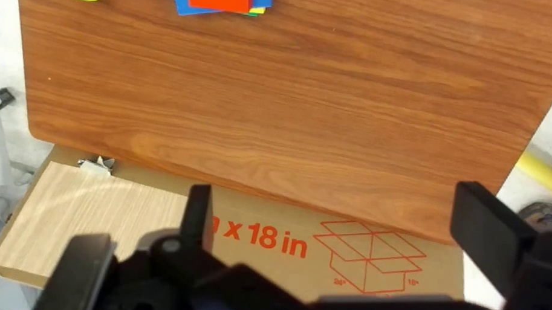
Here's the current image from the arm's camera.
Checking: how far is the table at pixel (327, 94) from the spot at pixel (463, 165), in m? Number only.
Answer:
0.179
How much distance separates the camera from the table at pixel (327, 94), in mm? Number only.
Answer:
503
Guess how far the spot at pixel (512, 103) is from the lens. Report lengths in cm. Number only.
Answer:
47.8
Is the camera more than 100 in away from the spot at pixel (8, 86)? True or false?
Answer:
false
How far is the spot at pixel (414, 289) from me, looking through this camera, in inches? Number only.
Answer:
21.6
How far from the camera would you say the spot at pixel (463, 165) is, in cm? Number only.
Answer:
52.2
